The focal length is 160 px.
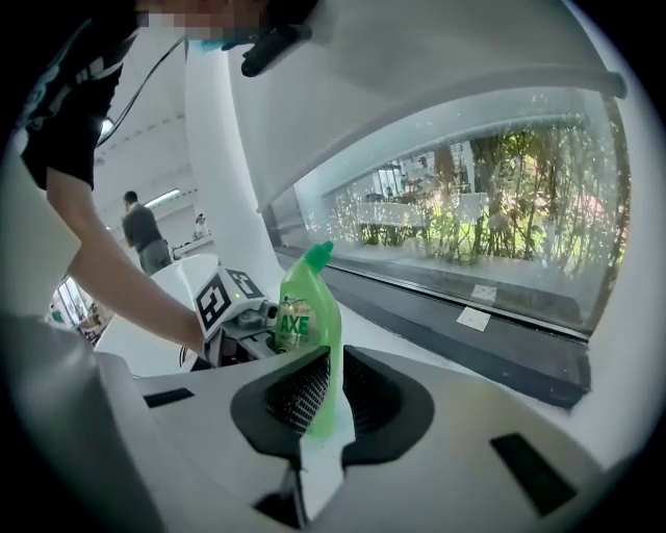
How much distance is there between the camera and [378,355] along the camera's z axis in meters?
0.084

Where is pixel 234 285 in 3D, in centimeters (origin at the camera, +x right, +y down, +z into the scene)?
(-12.4, 2.2, 18.0)

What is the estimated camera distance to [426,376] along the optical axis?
0.060 metres

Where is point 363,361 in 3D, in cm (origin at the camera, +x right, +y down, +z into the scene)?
(1.7, 5.1, 7.8)

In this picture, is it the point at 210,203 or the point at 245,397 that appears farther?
the point at 210,203

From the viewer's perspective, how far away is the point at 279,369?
7.0 cm

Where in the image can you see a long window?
[468, 219]

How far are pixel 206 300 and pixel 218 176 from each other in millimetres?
547

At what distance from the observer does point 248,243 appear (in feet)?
1.874

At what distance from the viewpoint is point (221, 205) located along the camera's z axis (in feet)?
1.611

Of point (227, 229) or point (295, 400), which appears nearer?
point (295, 400)

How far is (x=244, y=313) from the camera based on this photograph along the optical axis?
0.606 ft

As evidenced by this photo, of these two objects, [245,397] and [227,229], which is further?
[227,229]

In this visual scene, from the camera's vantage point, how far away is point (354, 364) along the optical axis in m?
0.085

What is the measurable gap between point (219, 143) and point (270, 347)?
2.360ft

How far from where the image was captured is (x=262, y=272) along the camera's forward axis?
2.034 ft

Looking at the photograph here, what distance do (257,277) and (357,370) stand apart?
0.624 metres

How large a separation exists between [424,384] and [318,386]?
0.201 ft
